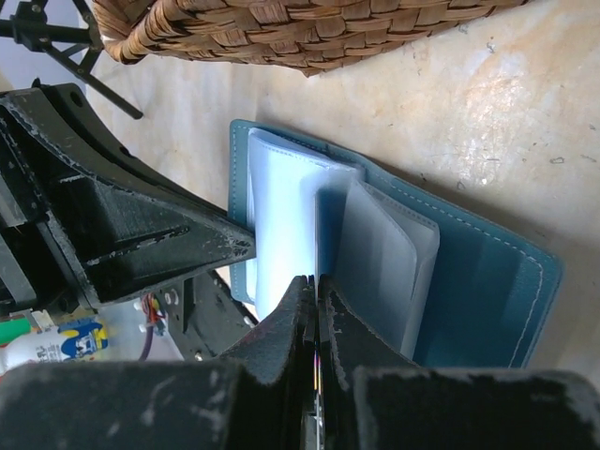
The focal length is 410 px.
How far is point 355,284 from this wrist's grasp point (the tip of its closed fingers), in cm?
1.5

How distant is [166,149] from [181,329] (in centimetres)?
15.0

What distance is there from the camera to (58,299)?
18.7cm

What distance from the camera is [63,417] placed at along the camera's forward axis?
0.105 ft

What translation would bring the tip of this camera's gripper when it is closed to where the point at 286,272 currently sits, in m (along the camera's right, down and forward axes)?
(-0.012, 0.000, 0.035)

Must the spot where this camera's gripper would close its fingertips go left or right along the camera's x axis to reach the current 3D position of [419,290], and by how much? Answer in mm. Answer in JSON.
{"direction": "right", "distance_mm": 32}

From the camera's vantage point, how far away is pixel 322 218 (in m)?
0.158

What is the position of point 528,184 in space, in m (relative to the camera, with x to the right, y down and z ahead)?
(0.061, -0.011, 0.105)

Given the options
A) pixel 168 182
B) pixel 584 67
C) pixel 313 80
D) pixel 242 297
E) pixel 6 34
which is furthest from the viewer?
pixel 6 34

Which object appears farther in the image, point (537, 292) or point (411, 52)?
point (411, 52)

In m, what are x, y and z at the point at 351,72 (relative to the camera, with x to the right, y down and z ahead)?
(0.019, -0.057, 0.151)

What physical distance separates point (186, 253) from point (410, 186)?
12.1 cm

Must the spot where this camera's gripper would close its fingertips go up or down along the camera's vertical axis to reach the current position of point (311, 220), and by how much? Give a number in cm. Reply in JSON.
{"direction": "up", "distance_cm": 2.3}

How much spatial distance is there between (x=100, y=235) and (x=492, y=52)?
180mm

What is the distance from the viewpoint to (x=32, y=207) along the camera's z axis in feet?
0.568

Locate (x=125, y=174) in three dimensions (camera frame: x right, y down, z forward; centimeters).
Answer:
(-8.0, -2.3, 19.2)

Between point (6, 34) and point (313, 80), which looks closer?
point (313, 80)

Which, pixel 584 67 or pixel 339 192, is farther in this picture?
pixel 339 192

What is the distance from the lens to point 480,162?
0.115 m

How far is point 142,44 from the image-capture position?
4.11 inches

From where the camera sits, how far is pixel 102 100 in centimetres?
45.8

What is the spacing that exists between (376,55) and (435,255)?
0.236 ft

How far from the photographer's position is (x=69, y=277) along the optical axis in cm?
19.1

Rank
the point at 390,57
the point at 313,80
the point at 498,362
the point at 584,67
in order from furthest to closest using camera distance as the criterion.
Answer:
the point at 313,80 > the point at 390,57 > the point at 498,362 > the point at 584,67

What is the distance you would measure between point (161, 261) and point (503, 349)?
0.159m

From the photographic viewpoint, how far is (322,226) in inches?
6.20

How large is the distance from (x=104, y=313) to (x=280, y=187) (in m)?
0.627
